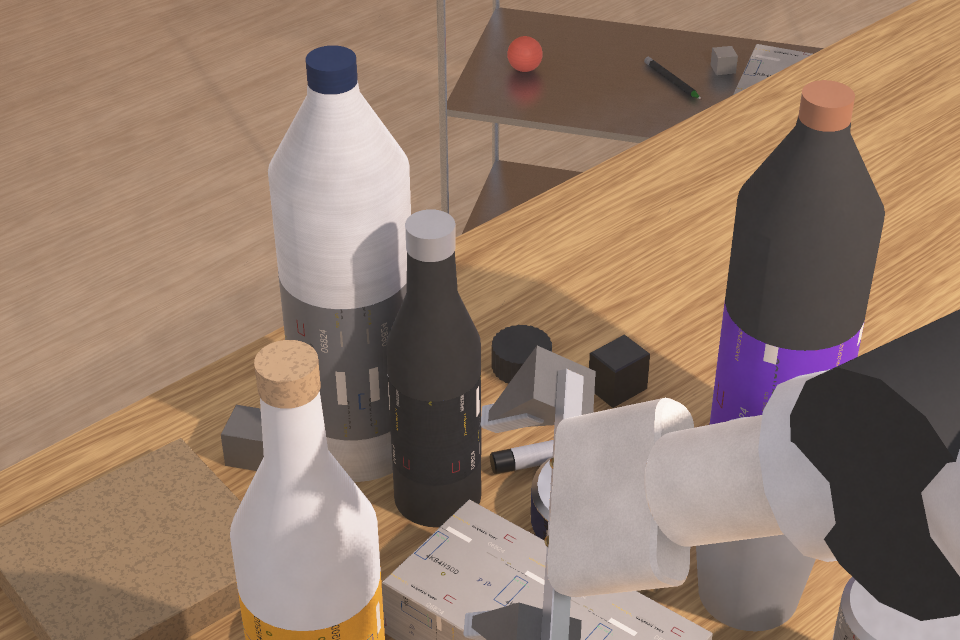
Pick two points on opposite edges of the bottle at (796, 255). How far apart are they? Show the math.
Actual size: about 8.5 cm
Edge pixels: (731, 247), (874, 265)
Size in pixels = sqrt((874 - 731)^2 + (265 - 247)^2) = 144 px
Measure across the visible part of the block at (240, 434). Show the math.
Actual size: about 4.4 cm
Edge pixels: (239, 405), (243, 468)
Size in pixels = sqrt((243 - 239)^2 + (468 - 405)^2) = 63 px
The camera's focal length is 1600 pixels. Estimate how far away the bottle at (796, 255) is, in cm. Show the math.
Depth = focal length * actual size / size in pixels = 1600 * 8.5 / 144 = 94.4 cm
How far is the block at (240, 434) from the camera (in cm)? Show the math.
Depth = focal length * actual size / size in pixels = 1600 * 4.4 / 63 = 111.7 cm
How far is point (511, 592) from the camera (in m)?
0.972
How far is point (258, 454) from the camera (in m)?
1.110
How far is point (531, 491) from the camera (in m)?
1.065
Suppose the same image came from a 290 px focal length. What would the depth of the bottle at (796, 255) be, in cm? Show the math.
Depth = focal length * actual size / size in pixels = 290 * 8.5 / 144 = 17.1 cm
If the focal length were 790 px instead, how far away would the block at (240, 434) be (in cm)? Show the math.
Depth = focal length * actual size / size in pixels = 790 * 4.4 / 63 = 55.2 cm
